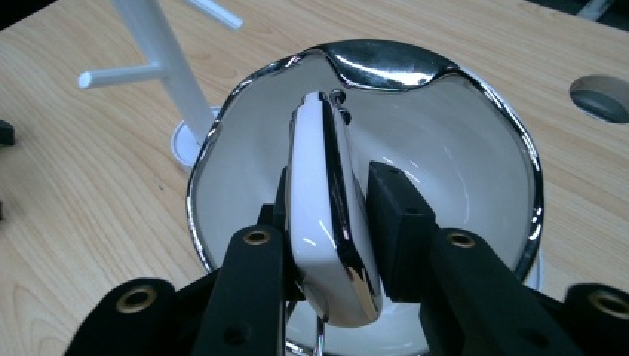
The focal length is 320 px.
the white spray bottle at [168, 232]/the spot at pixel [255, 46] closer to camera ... Can't see any white spray bottle.
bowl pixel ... [475, 171]
